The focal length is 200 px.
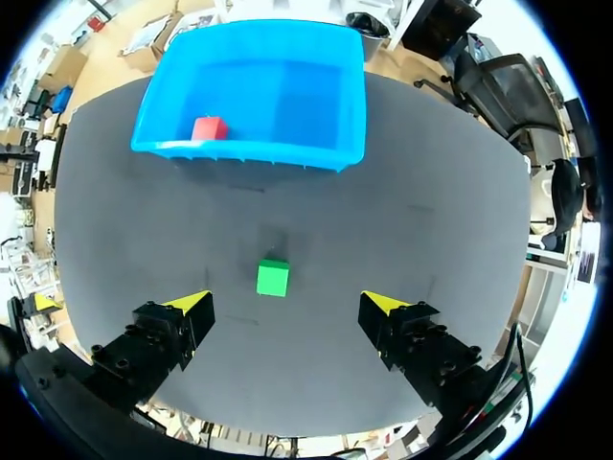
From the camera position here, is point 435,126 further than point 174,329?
Yes

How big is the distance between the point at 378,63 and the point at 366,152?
3.938 feet

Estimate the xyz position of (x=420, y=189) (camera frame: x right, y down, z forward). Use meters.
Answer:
(0.155, -0.042, 0.213)

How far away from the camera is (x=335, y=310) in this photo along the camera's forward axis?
0.223 m

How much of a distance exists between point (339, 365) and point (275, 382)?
9.8 cm

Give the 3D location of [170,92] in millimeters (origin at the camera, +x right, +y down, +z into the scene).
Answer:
(-154, -162, 175)

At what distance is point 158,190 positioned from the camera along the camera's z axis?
0.708 feet

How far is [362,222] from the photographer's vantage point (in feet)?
0.711

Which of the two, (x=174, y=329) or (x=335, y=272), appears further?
(x=335, y=272)

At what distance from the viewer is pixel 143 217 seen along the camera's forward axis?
8.57 inches

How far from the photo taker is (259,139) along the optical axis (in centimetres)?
21.2

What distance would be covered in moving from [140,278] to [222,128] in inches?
9.22

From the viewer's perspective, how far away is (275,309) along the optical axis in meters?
0.223

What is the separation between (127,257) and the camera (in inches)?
8.67

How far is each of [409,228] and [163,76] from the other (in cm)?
34.8

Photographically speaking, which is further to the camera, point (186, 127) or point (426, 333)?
point (186, 127)

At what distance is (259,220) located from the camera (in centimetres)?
21.8

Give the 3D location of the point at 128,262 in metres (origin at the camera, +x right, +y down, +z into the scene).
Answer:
(-0.245, 0.057, 0.220)

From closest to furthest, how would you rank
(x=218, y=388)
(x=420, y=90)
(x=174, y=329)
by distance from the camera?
(x=174, y=329), (x=420, y=90), (x=218, y=388)

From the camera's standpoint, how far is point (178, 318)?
0.065 m

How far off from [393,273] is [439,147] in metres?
0.182

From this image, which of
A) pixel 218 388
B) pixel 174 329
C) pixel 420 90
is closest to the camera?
pixel 174 329

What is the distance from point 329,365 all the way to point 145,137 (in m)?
0.364
